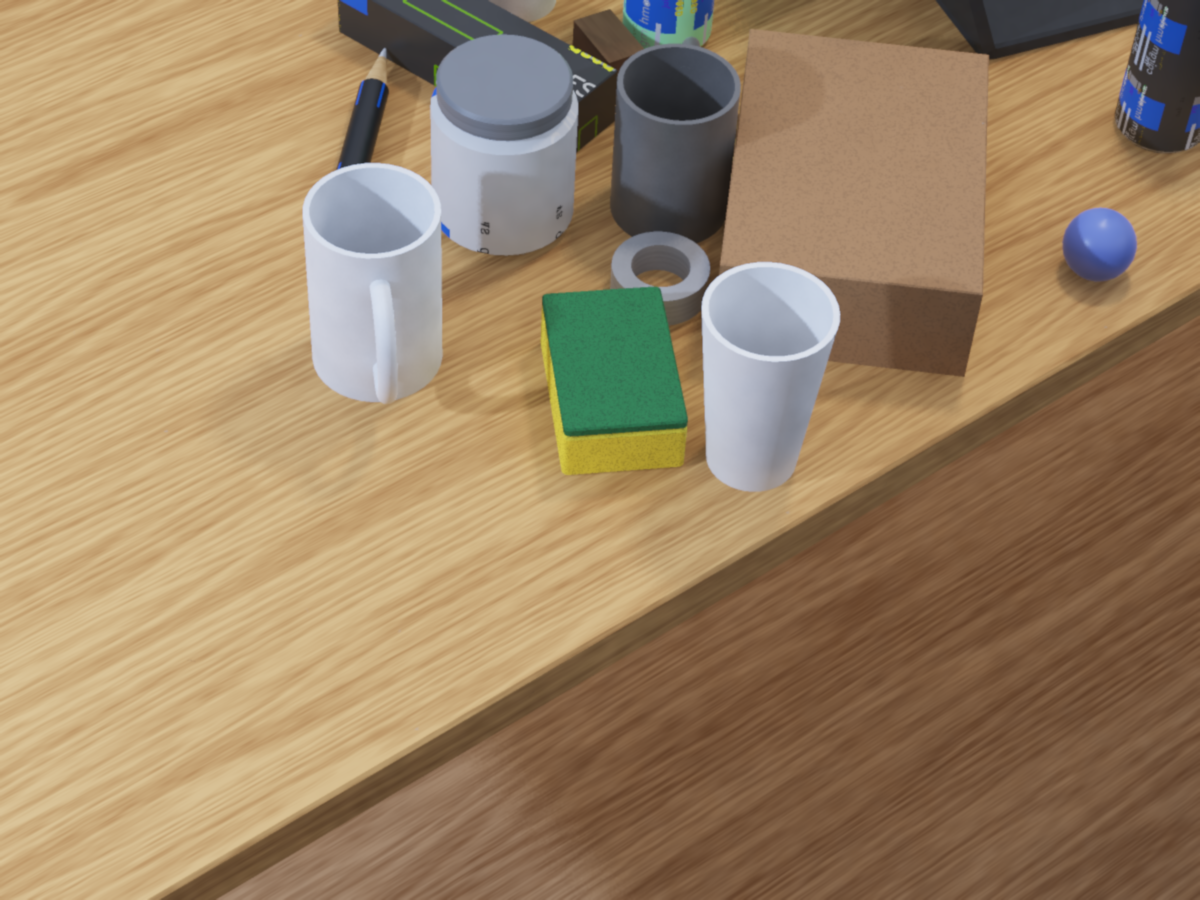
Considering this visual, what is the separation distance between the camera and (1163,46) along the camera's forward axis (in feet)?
4.462

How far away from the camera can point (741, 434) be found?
1200 millimetres

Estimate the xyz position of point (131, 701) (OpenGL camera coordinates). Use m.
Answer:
(-0.216, -0.116, -1.137)

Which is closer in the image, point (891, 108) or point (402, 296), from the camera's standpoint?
point (402, 296)

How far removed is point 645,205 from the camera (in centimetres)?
133.0

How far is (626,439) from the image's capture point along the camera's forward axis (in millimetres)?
1221

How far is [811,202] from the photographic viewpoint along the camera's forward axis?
4.219ft

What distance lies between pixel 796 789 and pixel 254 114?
774 millimetres

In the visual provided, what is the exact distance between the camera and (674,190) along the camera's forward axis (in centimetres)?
131.7

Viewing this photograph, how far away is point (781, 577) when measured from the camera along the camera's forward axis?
206.2 centimetres

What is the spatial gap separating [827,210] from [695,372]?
109mm

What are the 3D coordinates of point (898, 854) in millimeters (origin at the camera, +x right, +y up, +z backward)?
(229, -310, -1889)

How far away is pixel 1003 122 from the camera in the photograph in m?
1.429

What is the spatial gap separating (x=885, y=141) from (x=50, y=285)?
0.453 m

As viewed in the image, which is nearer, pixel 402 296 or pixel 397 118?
pixel 402 296

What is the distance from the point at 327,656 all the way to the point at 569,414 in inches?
6.75

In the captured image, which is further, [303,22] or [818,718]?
[818,718]
